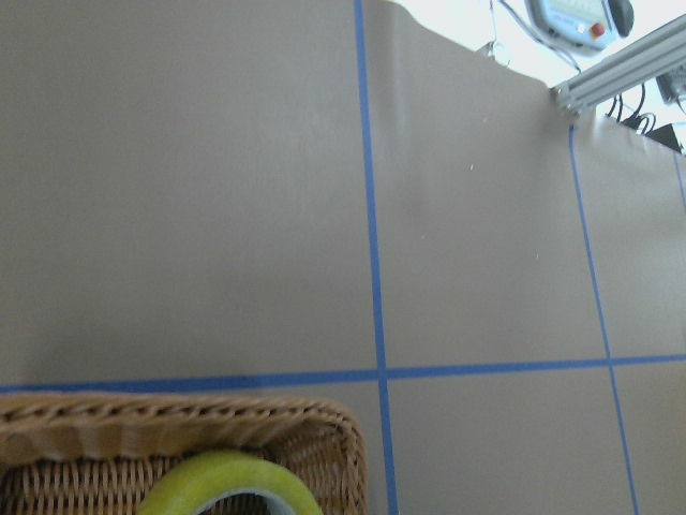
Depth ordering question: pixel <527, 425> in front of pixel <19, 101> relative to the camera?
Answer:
no
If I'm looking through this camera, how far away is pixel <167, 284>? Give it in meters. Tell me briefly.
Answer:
0.363 metres from the camera.
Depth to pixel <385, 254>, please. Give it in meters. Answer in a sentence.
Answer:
That's 0.490 metres.
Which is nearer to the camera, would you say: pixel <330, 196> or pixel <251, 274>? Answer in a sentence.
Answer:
That would be pixel <251, 274>.
